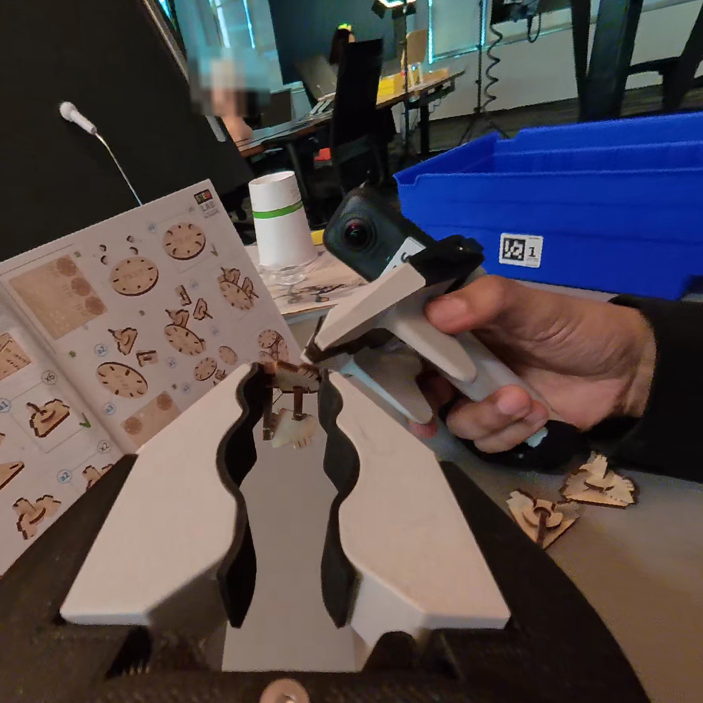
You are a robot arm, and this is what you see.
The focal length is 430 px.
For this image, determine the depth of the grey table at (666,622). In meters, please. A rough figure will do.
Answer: 0.18 meters.
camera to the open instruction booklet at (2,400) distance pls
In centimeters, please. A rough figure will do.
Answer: 20 centimeters.
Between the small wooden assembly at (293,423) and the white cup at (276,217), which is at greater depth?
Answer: The white cup.
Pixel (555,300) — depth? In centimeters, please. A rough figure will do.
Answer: 22 centimeters.
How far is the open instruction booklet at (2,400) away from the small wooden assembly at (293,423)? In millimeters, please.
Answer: 169 millimeters.
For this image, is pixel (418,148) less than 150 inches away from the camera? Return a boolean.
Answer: False
